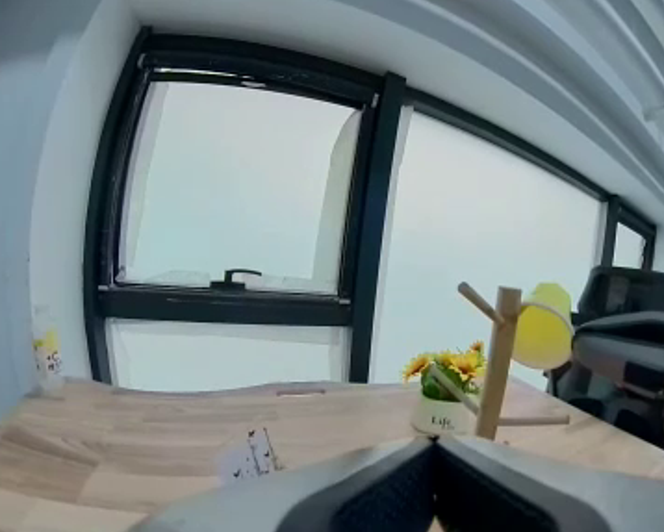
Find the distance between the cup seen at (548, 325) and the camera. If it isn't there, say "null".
7.2 inches.

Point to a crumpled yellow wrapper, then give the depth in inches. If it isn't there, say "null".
null

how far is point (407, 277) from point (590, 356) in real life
37.7 inches.

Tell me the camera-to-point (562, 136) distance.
36.3 inches.

